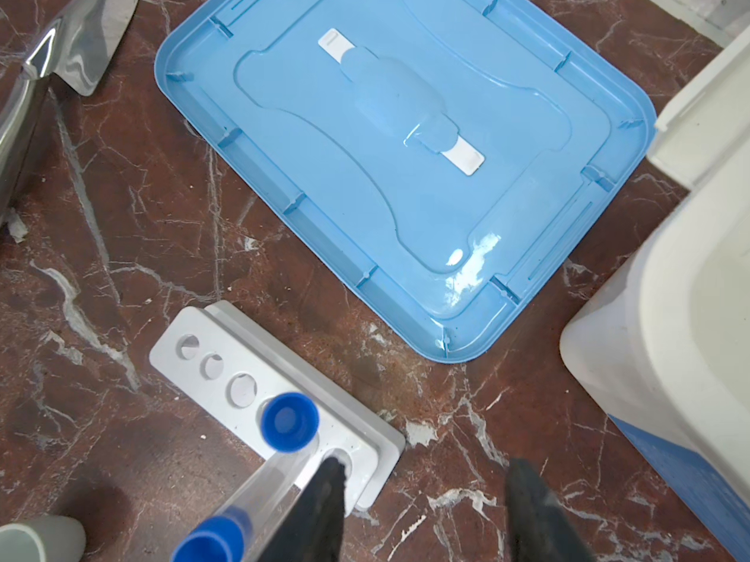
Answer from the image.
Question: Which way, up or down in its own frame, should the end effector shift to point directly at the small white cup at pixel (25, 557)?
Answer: Move the gripper down.

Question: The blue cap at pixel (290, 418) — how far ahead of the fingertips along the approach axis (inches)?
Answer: About 1 in along the axis.

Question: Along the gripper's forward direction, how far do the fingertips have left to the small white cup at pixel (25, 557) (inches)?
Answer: Approximately 3 in.

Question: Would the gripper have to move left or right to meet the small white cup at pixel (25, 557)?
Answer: The small white cup at pixel (25, 557)? left.

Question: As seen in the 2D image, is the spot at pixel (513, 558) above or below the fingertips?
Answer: The spot at pixel (513, 558) appears below the fingertips in the 2D image.

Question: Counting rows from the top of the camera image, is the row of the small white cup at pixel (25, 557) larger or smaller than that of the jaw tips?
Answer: The row number is larger for the small white cup at pixel (25, 557).

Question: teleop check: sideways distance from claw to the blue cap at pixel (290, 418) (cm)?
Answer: 4 cm left or so.

